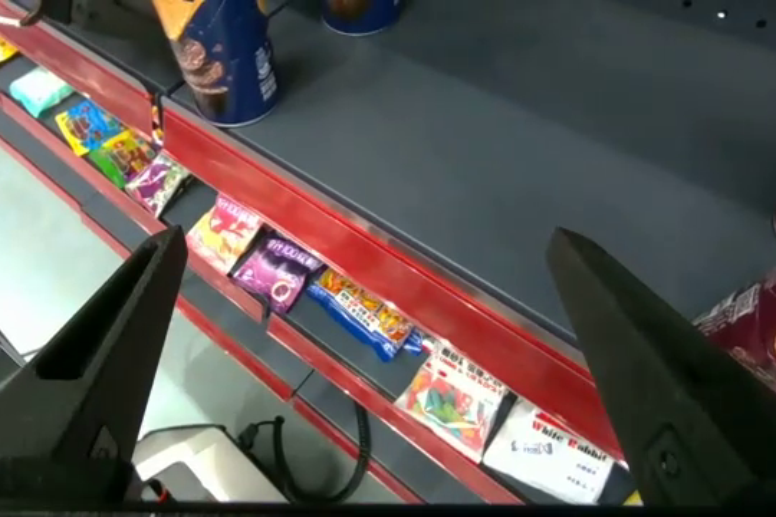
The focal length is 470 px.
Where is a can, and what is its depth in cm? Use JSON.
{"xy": [213, 28], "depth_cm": 27.0}
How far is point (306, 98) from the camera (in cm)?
35.2
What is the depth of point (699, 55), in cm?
34.5
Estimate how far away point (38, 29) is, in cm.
44.5
